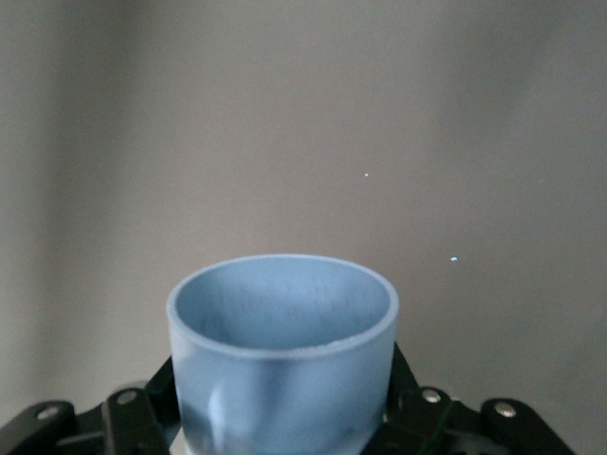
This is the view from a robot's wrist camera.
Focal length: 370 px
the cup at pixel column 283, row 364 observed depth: 8.6 cm.
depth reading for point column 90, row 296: 54.5 cm.
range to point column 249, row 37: 39.8 cm.
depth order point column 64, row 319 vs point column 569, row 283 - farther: Point column 64, row 319.
